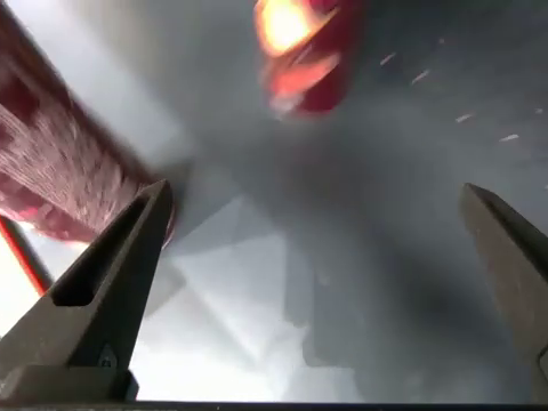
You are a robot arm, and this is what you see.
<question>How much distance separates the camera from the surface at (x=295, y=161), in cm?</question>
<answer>29.2</answer>
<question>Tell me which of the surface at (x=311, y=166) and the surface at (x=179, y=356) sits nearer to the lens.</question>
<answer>surface at (x=179, y=356)</answer>
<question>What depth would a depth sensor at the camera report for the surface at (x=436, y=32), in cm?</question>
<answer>27.0</answer>
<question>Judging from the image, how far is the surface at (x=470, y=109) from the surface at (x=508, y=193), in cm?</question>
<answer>7.1</answer>
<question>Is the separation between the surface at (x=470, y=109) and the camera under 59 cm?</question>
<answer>yep</answer>
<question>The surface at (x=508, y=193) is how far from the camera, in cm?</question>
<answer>25.9</answer>
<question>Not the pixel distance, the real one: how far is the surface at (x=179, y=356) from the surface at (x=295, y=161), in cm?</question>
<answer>16.1</answer>
